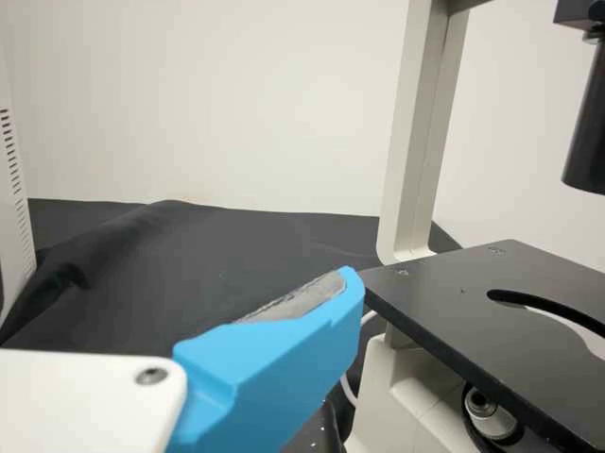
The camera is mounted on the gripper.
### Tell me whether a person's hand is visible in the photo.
No, none is visible.

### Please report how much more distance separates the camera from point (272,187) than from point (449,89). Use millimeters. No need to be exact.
Around 681 millimetres, I think.

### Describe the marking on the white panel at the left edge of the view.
It has a column of short dark slots running down it.

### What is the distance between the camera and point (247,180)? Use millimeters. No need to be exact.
Maybe 1041 millimetres.

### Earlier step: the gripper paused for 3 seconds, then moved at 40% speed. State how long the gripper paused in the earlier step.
The gripper paused for 3 seconds.

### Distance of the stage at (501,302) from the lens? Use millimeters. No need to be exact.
329 millimetres or so.

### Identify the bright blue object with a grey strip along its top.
It looks like a finger or jaw of the robot's gripper.

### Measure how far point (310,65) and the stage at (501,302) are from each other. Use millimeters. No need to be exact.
I'd say 757 millimetres.

